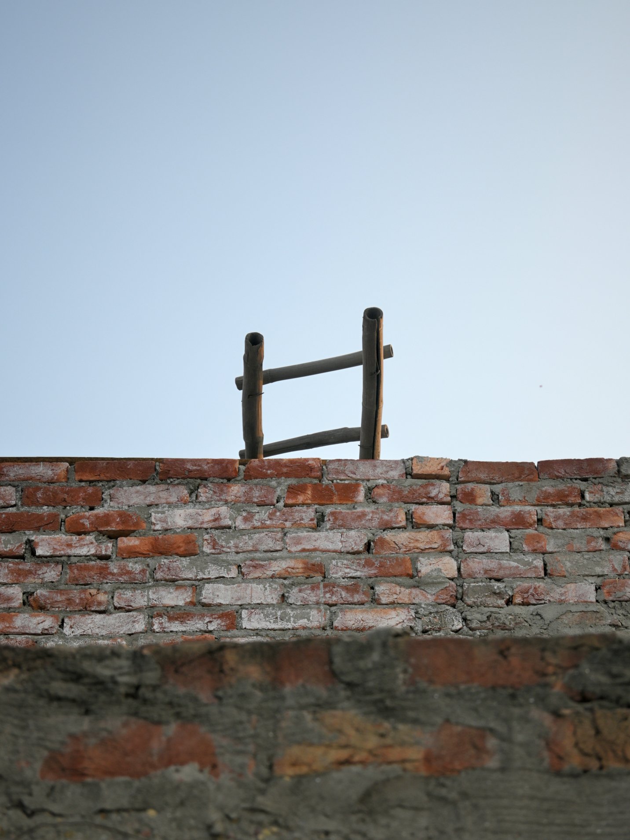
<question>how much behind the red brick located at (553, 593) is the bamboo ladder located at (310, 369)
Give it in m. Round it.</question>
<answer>0.8</answer>
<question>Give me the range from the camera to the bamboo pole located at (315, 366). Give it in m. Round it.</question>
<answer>3.9</answer>
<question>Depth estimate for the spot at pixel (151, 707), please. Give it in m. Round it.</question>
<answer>2.0</answer>
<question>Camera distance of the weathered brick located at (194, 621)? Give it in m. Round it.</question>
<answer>3.1</answer>
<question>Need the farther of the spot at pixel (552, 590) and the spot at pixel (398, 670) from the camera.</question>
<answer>spot at pixel (552, 590)</answer>
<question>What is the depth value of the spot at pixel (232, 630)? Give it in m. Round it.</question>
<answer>3.1</answer>
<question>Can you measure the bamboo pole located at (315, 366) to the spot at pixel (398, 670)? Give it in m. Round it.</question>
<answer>2.0</answer>
